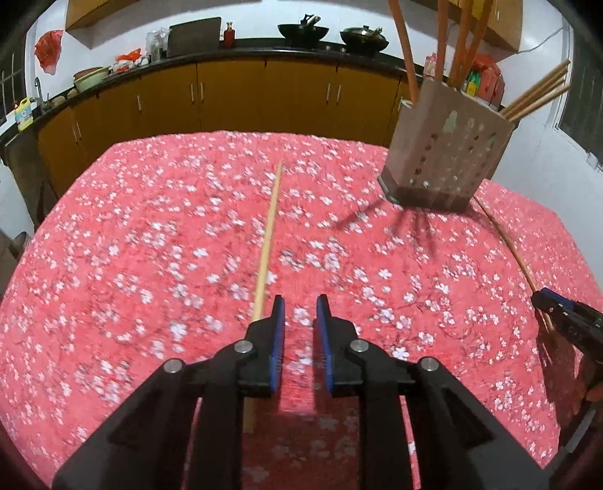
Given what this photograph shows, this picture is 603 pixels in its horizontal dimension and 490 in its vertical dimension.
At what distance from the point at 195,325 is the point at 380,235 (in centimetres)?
17.1

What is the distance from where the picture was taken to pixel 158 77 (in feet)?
2.834

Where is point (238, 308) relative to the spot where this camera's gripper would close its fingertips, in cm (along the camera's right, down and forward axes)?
(-4.0, 0.6, 1.4)

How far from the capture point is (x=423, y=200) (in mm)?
241

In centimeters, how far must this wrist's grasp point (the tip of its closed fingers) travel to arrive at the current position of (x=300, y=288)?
3.0

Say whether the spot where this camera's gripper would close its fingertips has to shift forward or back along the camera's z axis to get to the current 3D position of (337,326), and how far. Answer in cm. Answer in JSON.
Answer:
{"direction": "back", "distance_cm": 3.8}

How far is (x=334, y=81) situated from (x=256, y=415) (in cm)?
137.2

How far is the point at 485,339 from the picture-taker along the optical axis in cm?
13.8

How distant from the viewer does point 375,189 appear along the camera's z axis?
0.256 metres

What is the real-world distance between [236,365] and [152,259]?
0.453 ft

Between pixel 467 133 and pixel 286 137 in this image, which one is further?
pixel 286 137

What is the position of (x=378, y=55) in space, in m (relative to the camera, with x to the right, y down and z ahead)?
(0.597, -1.465, 1.252)

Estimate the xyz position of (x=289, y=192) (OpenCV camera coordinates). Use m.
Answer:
(-0.011, -0.055, 0.233)

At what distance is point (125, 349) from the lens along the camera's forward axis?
0.359 ft

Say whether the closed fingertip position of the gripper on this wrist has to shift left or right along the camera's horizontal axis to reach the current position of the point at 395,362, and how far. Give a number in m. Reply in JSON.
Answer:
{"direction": "right", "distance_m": 0.034}

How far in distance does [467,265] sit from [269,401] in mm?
215

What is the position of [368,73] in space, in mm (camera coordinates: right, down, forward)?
(378, -953, 980)

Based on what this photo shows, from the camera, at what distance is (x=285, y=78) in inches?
39.53

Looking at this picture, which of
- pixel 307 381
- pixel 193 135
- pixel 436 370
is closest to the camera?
pixel 436 370

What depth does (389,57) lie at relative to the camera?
1.258m

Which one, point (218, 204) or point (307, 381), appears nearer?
point (307, 381)

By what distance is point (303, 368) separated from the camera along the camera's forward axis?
123 millimetres

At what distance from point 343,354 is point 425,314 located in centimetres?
11.1

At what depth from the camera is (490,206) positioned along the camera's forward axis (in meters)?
0.286

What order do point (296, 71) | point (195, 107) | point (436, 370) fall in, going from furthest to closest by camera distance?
1. point (195, 107)
2. point (296, 71)
3. point (436, 370)

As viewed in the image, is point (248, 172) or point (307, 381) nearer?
point (307, 381)

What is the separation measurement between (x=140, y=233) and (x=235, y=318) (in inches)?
4.90
